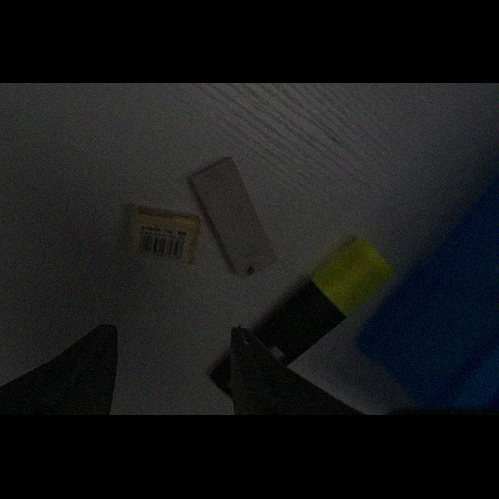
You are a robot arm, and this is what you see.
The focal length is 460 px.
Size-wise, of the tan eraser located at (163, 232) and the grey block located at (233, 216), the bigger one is the grey block.
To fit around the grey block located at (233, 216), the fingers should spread 2.2 centimeters.
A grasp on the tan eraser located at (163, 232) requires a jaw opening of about 2.4 centimeters.
